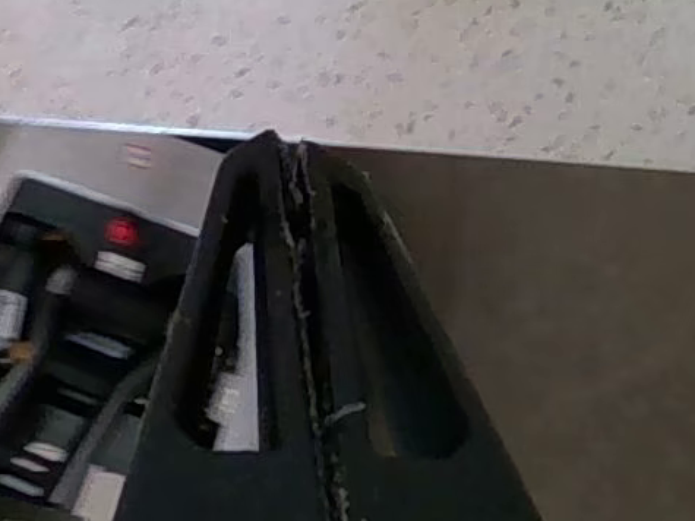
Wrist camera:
Next, the distance between the spot at pixel (x=183, y=170) and the spot at pixel (x=546, y=457). Use cm. Round it.
70

For the spot at pixel (x=13, y=34) and the spot at pixel (x=605, y=417), which is farther from the camera?
spot at pixel (x=605, y=417)

what depth is the spot at pixel (x=546, y=457) at
Use cm. Round it.
143

need distance the spot at pixel (x=13, y=34) to the spot at pixel (x=189, y=49)
Use cm. Round it.
6

